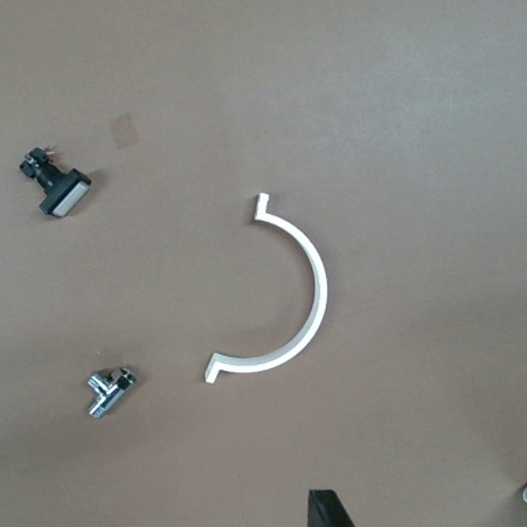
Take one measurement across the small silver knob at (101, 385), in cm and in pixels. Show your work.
True span: about 3.8 cm
Opposite edges: (91, 375), (118, 400)
Apparent span = sqrt((118 - 91)^2 + (400 - 375)^2) = 37 px
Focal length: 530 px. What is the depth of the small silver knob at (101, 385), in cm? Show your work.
Depth = focal length * true span / apparent span = 530 * 3.8 / 37 = 54.4 cm
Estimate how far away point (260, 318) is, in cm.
54.4
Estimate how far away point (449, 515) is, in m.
0.573
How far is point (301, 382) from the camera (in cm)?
55.4
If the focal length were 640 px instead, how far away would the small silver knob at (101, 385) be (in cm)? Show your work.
Depth = focal length * true span / apparent span = 640 * 3.8 / 37 = 65.7 cm
